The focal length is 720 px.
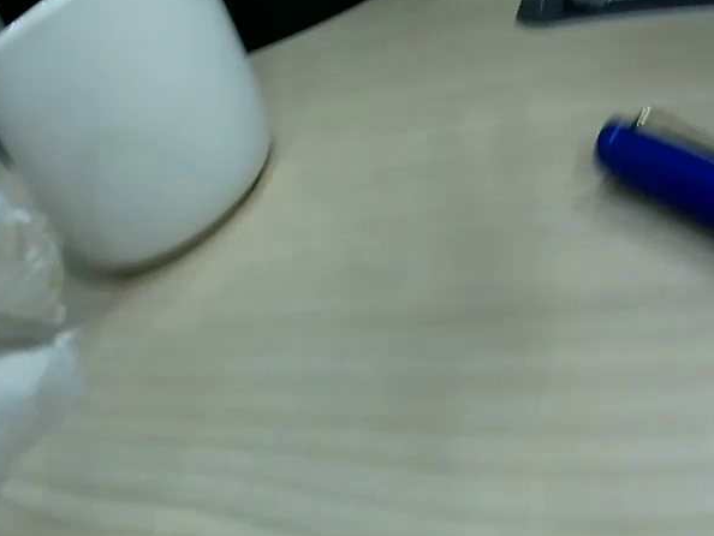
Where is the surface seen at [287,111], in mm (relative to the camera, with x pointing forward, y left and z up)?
(256, 26, 57)

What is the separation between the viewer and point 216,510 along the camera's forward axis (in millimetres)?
130

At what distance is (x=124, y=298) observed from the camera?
20.4cm

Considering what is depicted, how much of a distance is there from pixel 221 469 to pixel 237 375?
2.6cm

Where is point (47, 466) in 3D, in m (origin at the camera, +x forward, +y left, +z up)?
(0.160, 0.080, -0.051)

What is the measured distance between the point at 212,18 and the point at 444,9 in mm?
123

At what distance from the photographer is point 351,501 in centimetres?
12.0

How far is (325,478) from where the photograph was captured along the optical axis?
0.126 m

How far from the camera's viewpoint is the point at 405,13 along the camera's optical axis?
291 millimetres

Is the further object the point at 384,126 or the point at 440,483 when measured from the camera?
the point at 384,126

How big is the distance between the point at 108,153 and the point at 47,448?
0.080 meters

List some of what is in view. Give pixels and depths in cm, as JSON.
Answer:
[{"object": "mug", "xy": [126, 129], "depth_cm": 17.4}, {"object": "pen", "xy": [667, 173], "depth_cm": 13.3}]

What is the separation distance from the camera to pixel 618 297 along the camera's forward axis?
0.423 ft

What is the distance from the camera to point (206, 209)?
0.655ft

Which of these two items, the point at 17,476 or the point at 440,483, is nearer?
the point at 440,483

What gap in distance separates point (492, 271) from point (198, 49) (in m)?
0.100

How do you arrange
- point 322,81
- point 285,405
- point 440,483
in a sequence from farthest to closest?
point 322,81 > point 285,405 > point 440,483

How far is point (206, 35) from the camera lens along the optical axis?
18.5 centimetres
